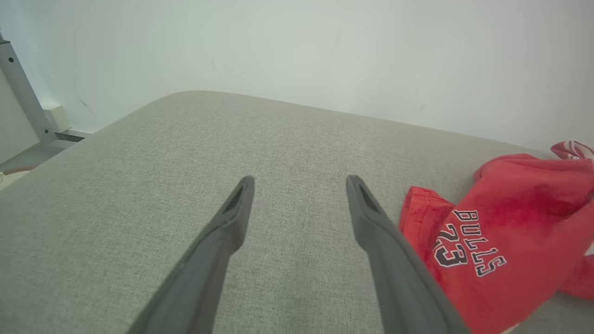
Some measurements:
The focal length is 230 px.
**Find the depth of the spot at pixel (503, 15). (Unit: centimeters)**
About 47.7 centimeters.

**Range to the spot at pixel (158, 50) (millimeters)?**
About 613 millimeters.

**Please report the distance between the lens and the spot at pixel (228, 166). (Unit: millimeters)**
About 267 millimeters.

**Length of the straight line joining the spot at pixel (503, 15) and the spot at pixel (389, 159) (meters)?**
About 0.511 meters.

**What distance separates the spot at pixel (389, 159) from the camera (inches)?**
About 12.4 inches.

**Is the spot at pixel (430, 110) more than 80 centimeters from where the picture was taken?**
No.

